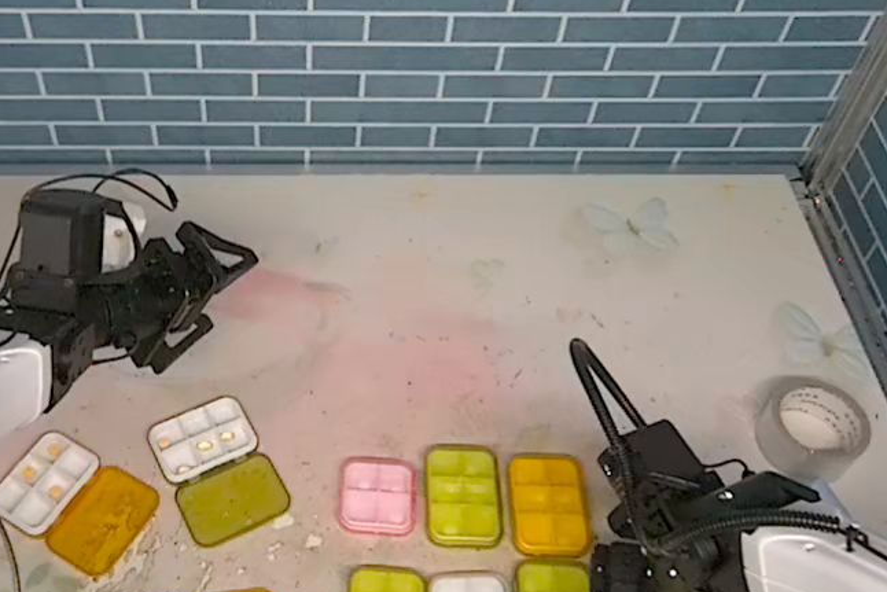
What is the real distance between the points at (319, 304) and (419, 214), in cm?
18.2
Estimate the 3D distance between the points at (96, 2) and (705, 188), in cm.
75.0
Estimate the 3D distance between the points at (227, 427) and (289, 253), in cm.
24.5
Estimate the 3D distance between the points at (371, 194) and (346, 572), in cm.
48.0
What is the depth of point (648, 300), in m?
1.136
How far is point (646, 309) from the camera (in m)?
1.107
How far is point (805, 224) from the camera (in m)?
1.203
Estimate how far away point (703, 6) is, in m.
1.099
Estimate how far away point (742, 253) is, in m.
1.187
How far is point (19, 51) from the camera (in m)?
1.124
